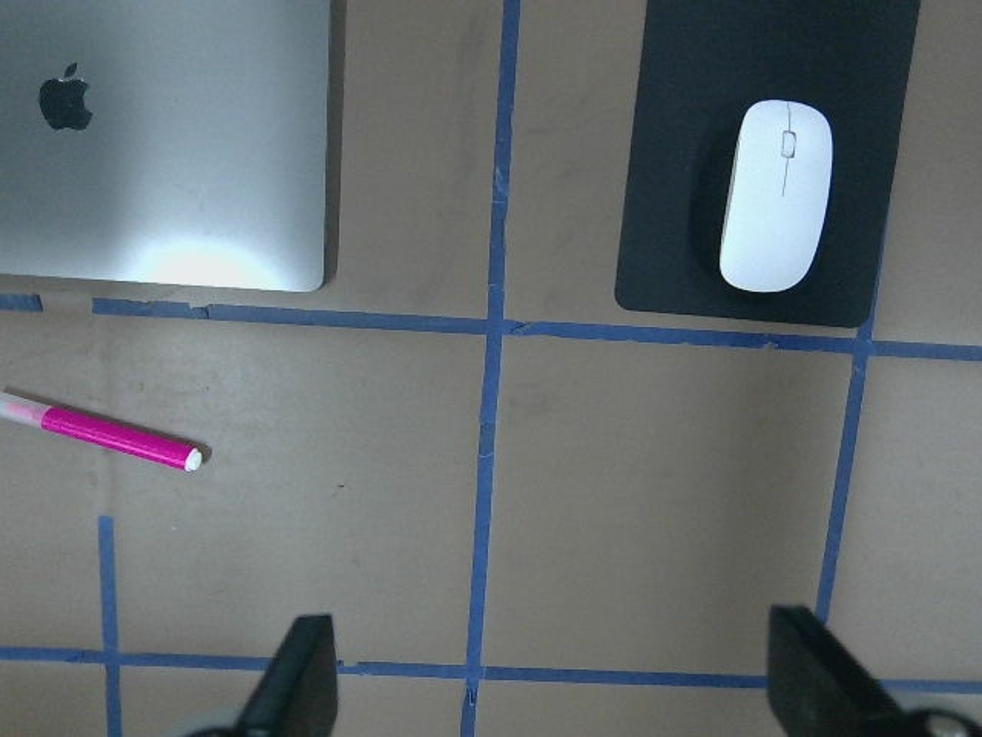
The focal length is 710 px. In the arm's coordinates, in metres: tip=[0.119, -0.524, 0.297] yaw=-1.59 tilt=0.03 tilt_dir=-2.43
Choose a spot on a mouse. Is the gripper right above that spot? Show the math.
Mouse: at (783, 160)
Where the gripper would land: (506, 405)
Offset right in the image: about 0.164 m
Offset up in the image: about 0.148 m
Image right, in the arm's axes = (cos(yaw), sin(yaw)) = (cos(-1.59), sin(-1.59)) = (-0.019, -1.000)
Image up, in the arm's axes = (-sin(yaw), cos(yaw)) = (1.000, -0.019)
Move = offset right * image right + offset up * image up = 0.164 * (-0.019, -1.000) + 0.148 * (1.000, -0.019) = (0.145, -0.167) m
New position = tip + move = (0.119, -0.524) + (0.145, -0.167) = (0.264, -0.691) m
Distance to move = sqrt(0.145^2 + (-0.167)^2) = 0.221 m
Lined up (within 0.02 m)? 0.221 >= 0.02, so no
